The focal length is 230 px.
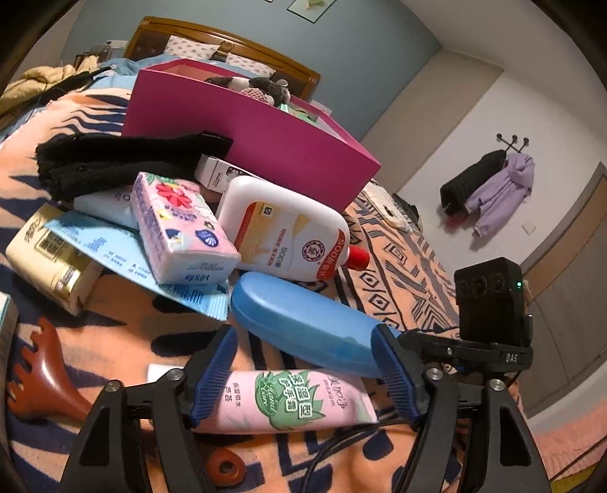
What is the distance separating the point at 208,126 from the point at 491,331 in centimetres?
32.4

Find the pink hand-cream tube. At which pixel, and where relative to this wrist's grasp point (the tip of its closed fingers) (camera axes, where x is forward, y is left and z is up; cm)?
[285, 394], offset (-1.9, 1.0, -3.3)

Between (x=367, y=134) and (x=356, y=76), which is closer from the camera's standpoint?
(x=356, y=76)

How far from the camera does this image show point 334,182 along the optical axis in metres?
0.267

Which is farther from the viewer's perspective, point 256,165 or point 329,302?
point 256,165

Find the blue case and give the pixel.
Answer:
(304, 326)

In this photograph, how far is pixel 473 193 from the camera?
3.881 ft

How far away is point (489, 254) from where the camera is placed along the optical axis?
1196mm

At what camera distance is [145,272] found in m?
0.102

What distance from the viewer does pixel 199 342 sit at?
12.7 cm

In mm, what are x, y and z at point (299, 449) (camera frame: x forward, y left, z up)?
(112, 3, -112)

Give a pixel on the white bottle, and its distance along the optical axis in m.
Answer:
(285, 235), 0.172 m

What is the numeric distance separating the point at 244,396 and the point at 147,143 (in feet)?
0.577

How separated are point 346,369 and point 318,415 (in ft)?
0.115

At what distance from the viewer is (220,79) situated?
0.236 metres

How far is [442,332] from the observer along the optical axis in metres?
0.316

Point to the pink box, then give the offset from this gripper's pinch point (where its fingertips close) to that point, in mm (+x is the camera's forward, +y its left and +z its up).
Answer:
[266, 144], offset (74, 38, 155)

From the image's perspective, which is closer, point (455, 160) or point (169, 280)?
point (169, 280)

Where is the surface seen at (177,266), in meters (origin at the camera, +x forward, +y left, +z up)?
(0.101, 0.061, 0.001)

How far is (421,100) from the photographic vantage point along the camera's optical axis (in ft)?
5.469

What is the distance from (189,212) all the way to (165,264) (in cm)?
4.0

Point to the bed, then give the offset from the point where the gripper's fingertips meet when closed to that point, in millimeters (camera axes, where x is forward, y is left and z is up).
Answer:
(398, 266), offset (219, -148, 37)
